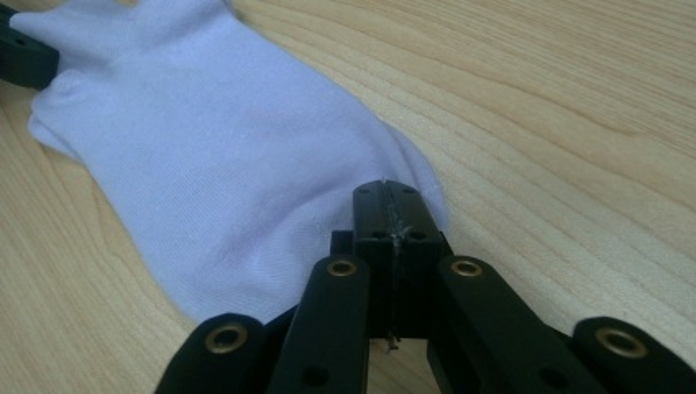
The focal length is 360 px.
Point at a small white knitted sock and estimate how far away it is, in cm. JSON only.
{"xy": [225, 143], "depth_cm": 12.0}
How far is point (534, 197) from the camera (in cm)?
11.3
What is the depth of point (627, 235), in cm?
10.4
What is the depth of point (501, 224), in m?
0.111
